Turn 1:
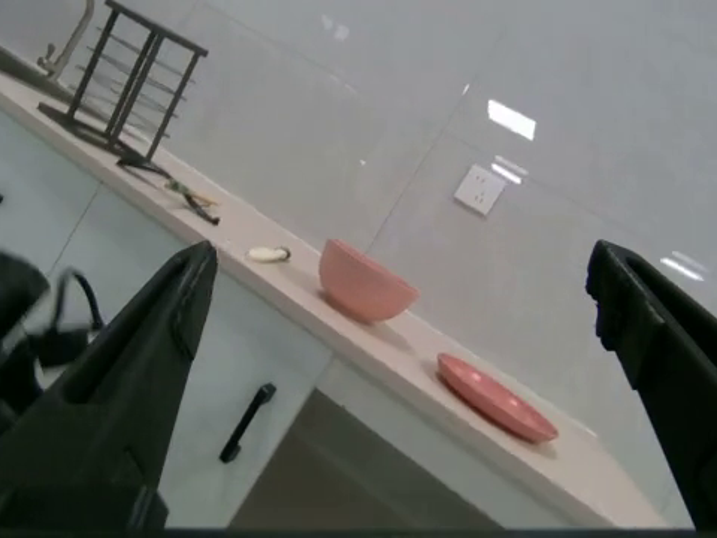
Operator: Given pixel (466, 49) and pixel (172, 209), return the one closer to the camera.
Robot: Pixel (466, 49) and pixel (172, 209) differ in depth, and the closer of them is pixel (172, 209).
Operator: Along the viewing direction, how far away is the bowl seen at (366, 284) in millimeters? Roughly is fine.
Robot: The picture puts the bowl seen at (366, 284) at a depth of 590 millimetres.
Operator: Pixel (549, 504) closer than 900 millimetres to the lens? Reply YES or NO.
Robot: YES
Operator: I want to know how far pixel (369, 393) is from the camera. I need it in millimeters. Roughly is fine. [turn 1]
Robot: The camera sees pixel (369, 393) at a depth of 506 millimetres.
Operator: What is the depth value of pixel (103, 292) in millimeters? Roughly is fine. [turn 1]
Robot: The estimated depth of pixel (103, 292) from the camera is 624 millimetres.
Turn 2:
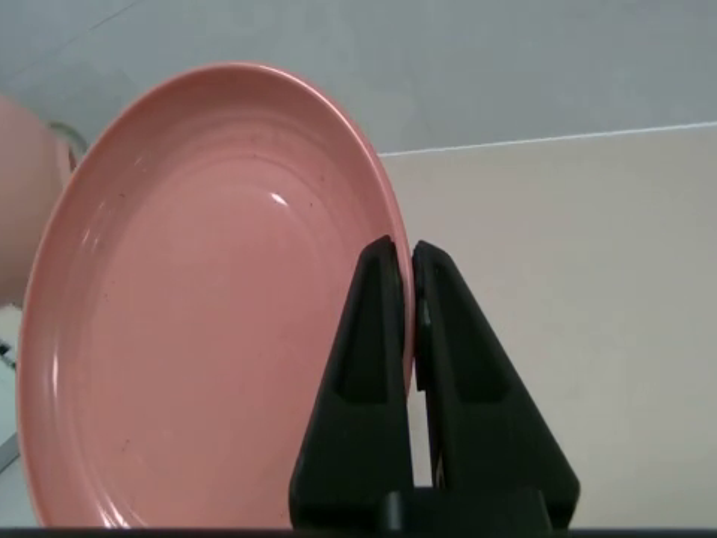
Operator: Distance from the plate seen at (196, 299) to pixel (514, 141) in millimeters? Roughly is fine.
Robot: As the crow flies, pixel (514, 141) to the plate seen at (196, 299) is 670 millimetres.
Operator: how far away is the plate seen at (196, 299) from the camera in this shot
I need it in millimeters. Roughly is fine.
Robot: In this image, the depth of the plate seen at (196, 299) is roughly 165 millimetres.
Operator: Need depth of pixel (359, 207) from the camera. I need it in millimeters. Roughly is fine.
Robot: Pixel (359, 207) sits 133 millimetres from the camera.
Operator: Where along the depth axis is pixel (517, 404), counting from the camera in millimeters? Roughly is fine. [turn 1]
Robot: Pixel (517, 404) sits 645 millimetres from the camera.
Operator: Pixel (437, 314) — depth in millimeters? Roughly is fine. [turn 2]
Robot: The estimated depth of pixel (437, 314) from the camera is 95 millimetres.
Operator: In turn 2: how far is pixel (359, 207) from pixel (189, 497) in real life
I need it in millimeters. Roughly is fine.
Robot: Pixel (189, 497) and pixel (359, 207) sit about 105 millimetres from each other.
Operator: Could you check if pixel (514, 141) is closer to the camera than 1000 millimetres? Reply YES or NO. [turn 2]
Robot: YES
